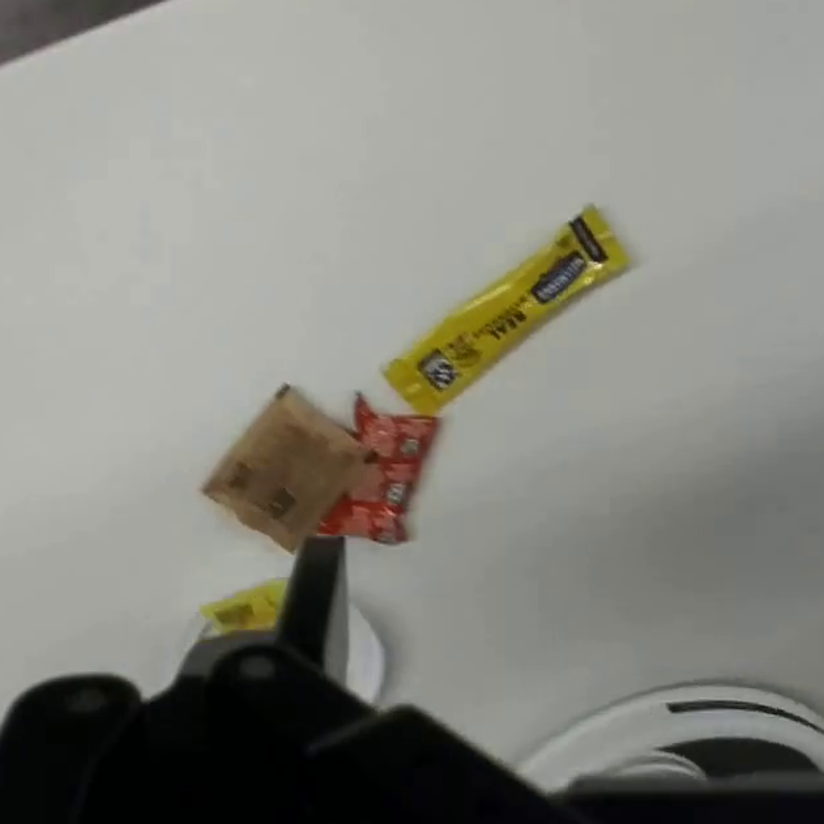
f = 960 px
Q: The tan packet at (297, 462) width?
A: 4.8 centimeters
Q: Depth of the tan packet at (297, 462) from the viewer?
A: 40.1 centimeters
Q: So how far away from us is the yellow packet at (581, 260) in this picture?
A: 38.5 centimeters
